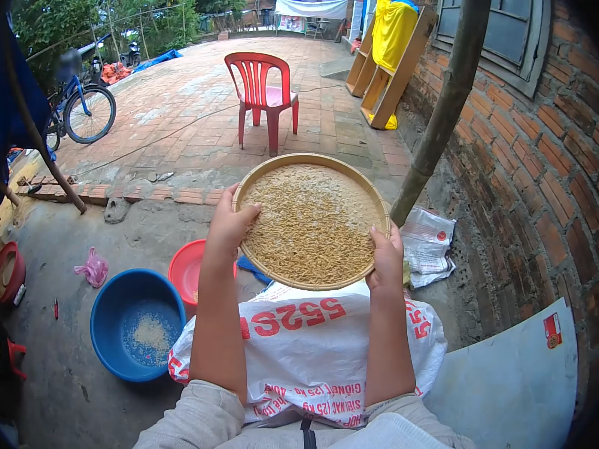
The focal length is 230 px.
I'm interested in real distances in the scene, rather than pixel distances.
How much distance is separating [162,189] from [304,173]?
90.0 cm

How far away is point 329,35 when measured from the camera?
562.2 centimetres

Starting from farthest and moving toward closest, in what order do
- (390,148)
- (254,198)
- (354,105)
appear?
1. (354,105)
2. (390,148)
3. (254,198)

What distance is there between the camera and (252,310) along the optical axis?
401mm

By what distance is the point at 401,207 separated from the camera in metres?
0.72

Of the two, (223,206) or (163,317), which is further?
(163,317)

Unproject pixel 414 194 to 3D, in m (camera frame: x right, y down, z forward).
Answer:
(0.356, -0.093, 0.648)

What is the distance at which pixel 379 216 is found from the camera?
16.43 inches

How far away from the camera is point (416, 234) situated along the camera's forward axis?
3.155 feet

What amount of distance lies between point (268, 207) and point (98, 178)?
5.132 feet

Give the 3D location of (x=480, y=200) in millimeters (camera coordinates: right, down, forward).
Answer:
(826, -107, 809)

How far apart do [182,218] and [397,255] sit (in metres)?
0.93

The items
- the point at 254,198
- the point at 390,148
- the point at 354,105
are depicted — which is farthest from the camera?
the point at 354,105

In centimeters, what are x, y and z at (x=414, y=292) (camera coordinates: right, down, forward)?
(49.3, 28.8, 86.9)

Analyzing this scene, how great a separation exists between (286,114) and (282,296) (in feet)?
4.72

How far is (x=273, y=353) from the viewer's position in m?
0.33

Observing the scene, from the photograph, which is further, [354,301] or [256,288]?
[256,288]

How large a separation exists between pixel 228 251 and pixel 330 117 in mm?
1651

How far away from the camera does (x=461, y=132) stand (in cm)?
93.0

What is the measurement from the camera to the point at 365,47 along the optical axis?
1766 millimetres

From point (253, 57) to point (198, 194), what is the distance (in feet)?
2.30

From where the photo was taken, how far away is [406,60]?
1.12m
